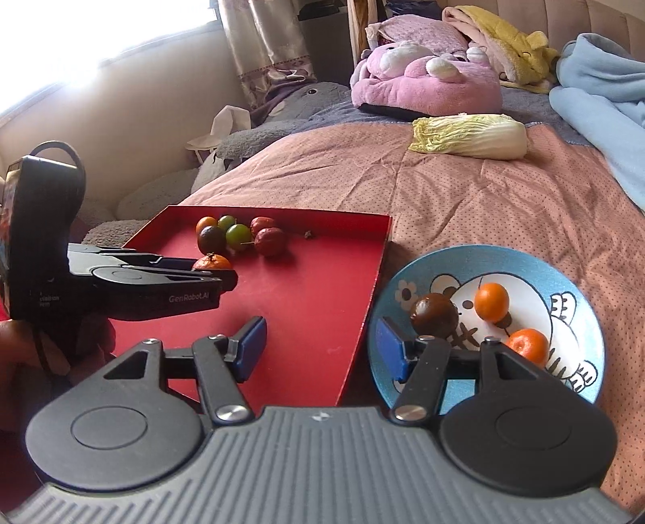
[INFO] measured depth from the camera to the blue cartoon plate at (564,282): 21 centimeters.
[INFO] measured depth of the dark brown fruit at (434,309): 22 centimeters.
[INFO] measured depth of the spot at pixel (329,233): 35 centimeters.
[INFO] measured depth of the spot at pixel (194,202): 48 centimeters.
